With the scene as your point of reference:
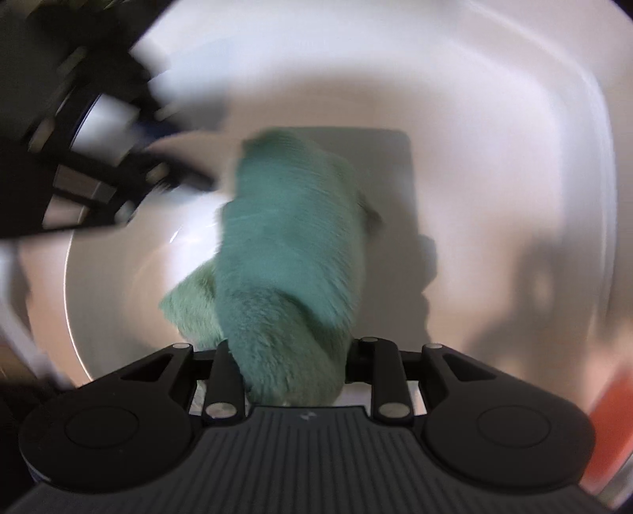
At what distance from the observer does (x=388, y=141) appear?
187 millimetres

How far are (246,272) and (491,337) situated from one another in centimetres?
16.3

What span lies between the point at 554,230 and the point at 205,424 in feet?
0.80

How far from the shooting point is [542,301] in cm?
16.3

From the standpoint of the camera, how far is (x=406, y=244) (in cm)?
17.8

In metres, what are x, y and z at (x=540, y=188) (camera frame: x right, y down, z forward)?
(0.176, -0.056, 0.172)

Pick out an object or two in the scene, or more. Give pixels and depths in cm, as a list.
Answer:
- green cloth (289,246): 9.3 cm

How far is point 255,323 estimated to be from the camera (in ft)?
0.27

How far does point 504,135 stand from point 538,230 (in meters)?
0.08

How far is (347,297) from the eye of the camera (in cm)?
9.2

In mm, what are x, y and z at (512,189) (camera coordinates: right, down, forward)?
(145, -52, 175)

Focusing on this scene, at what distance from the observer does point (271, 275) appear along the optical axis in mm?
92

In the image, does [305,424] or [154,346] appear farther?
[154,346]

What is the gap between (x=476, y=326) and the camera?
0.547 feet

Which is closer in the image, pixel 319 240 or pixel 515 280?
pixel 319 240

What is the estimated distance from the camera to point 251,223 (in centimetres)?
9.9

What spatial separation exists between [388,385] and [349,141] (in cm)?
16.6

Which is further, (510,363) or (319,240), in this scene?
(510,363)
